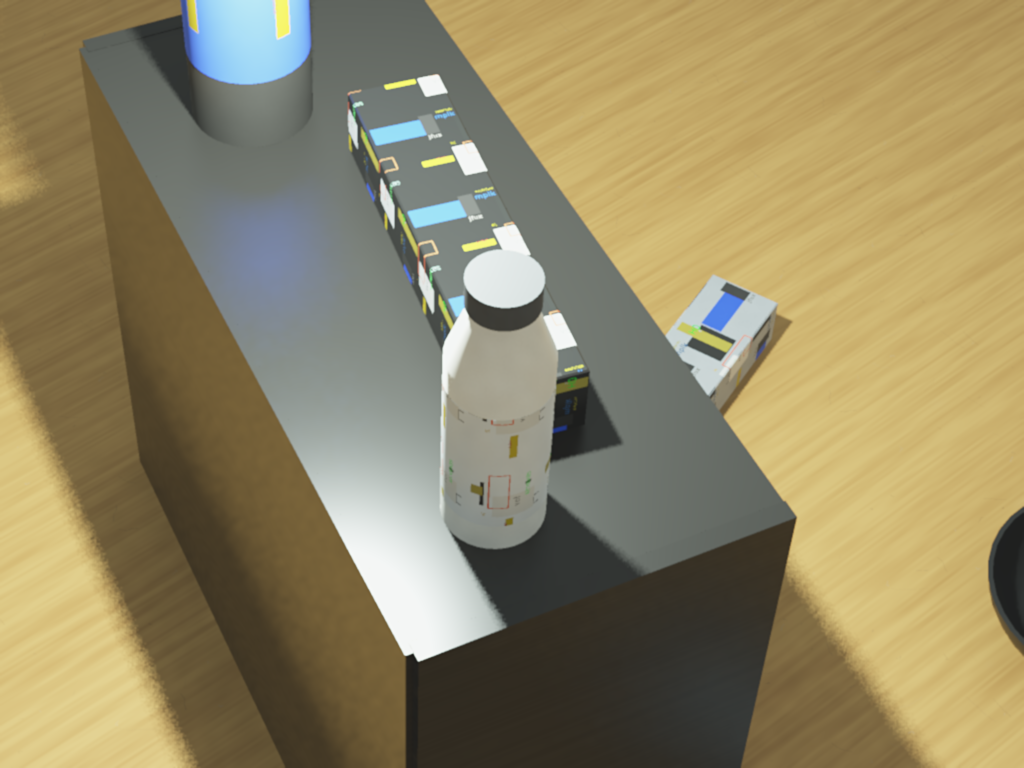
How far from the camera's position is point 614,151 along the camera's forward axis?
5.002 feet

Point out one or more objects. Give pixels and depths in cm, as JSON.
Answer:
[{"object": "bottle", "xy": [498, 404], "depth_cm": 80.2}]

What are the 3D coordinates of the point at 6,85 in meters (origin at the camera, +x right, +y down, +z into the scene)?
(-0.371, -0.219, 1.547)

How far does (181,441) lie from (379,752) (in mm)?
285

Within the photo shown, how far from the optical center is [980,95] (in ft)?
5.19

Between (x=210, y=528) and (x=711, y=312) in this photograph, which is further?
(x=711, y=312)

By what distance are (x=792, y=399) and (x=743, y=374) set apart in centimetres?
3.6

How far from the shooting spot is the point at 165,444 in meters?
1.21

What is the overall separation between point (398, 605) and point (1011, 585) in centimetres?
53.6

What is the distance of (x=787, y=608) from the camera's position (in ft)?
4.13

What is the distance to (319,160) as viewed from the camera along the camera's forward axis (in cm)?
102.2

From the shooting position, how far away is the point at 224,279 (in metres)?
0.97

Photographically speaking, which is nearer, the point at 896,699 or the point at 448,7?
the point at 896,699

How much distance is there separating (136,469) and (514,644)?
516mm

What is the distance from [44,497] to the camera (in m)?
1.29

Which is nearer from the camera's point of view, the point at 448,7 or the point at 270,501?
the point at 270,501

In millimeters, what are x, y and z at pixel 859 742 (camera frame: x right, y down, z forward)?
(198, 204, 1200)

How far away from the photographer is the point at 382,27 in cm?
109.1
